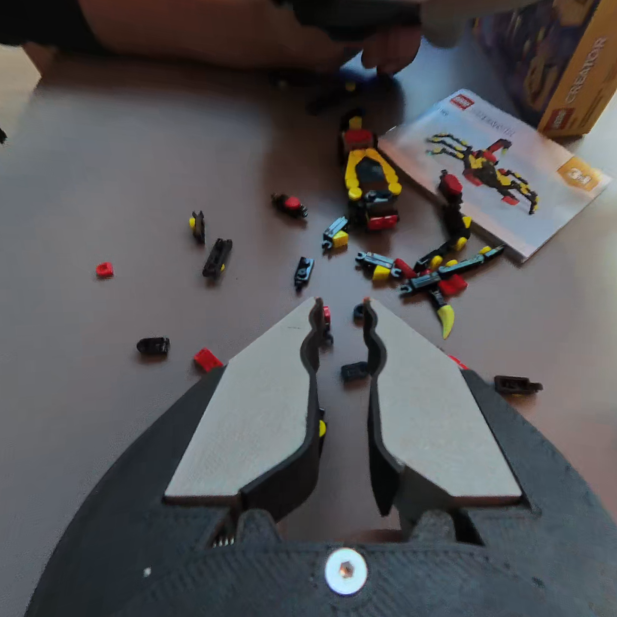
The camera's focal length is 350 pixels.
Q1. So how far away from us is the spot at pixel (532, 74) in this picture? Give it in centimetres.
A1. It's 24.5 cm away.

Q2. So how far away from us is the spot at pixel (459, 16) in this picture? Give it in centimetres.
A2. It's 18.0 cm away.

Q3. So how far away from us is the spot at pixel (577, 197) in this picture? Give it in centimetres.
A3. It's 21.6 cm away.

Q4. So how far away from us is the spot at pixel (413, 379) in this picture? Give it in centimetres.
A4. It's 8.7 cm away.

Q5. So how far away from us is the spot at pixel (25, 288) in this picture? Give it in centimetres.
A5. It's 21.4 cm away.

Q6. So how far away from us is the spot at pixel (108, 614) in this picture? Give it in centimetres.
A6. It's 4.9 cm away.

